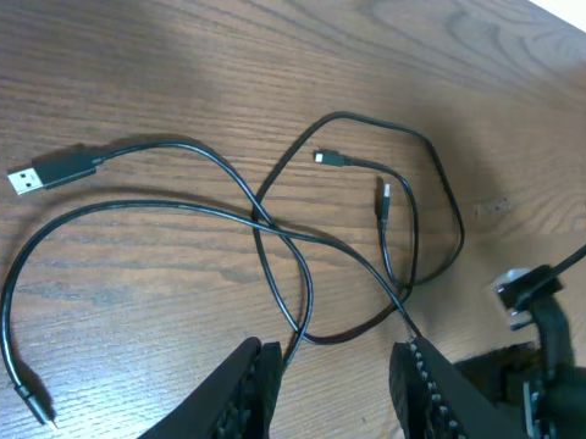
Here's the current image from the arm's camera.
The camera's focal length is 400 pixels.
required jaw opening for the black USB plug at <59, 168>	18 mm
the black USB plug at <59, 168> depth estimate	224 mm
